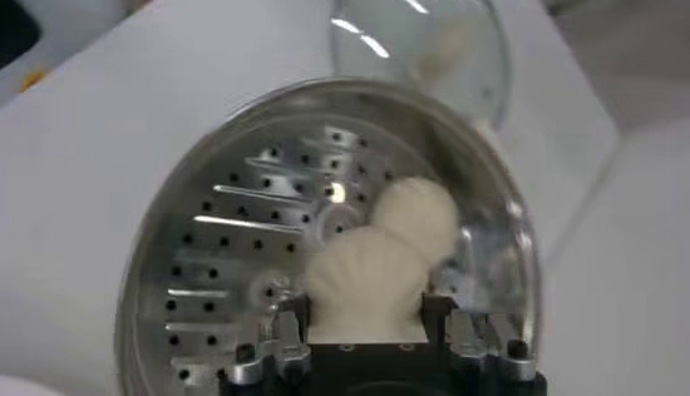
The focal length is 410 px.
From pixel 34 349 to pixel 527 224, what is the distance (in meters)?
0.44

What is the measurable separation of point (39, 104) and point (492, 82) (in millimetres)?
553

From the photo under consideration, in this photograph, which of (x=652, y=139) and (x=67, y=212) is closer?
(x=67, y=212)

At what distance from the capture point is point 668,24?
0.90 meters

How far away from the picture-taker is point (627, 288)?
53.5 centimetres

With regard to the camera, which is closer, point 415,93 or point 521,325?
point 415,93

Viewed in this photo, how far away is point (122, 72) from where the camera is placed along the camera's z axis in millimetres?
412

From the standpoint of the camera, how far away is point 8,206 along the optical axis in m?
0.36

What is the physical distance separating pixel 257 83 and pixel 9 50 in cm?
62.6

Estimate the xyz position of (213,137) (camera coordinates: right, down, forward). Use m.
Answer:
(-0.071, -0.033, 0.226)

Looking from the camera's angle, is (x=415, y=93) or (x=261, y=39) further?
(x=261, y=39)

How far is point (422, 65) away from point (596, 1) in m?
0.96

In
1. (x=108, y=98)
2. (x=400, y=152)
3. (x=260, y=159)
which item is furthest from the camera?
(x=108, y=98)

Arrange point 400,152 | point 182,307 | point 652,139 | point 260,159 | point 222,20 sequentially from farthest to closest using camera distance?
1. point 652,139
2. point 222,20
3. point 400,152
4. point 260,159
5. point 182,307

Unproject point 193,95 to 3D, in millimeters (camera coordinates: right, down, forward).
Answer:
(-159, -107, 438)

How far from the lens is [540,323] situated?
0.32 m

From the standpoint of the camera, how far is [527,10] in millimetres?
661

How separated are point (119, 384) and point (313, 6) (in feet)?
1.47

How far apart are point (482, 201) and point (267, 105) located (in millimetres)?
195

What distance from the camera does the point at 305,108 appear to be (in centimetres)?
31.0

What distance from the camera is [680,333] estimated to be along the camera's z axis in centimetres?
46.8

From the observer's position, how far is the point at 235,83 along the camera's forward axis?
0.46 meters

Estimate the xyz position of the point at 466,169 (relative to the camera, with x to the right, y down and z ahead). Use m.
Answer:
(0.099, -0.023, 0.337)
